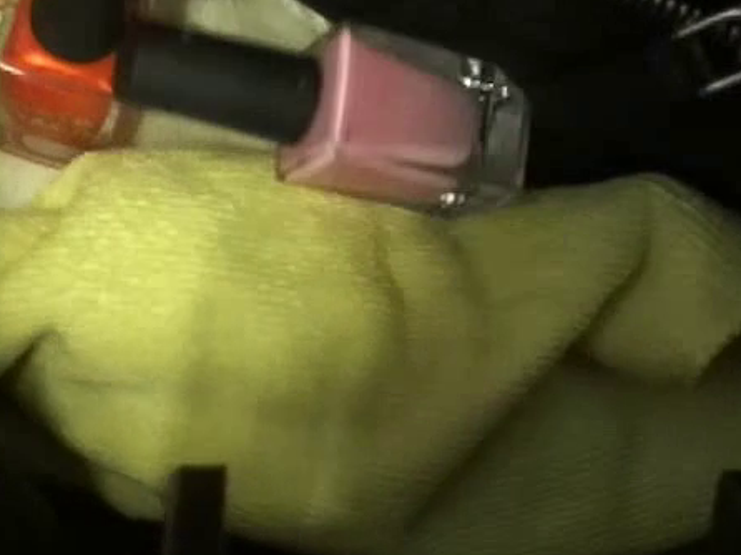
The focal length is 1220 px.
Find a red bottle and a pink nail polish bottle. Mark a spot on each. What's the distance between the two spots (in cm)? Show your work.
Red bottle: at (63, 24), depth: about 21.7 cm
Pink nail polish bottle: at (396, 118), depth: about 23.3 cm
Difference across the image: about 6.3 cm
Depth difference = 23.3 - 21.7 = 1.6 cm
Straight-line distance = sqrt(difference across the image^2 + depth difference^2) = sqrt(6.3^2 + 1.6^2) = 6.5 cm
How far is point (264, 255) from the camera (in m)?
0.24
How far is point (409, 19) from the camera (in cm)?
22.6
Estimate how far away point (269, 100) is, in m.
0.24
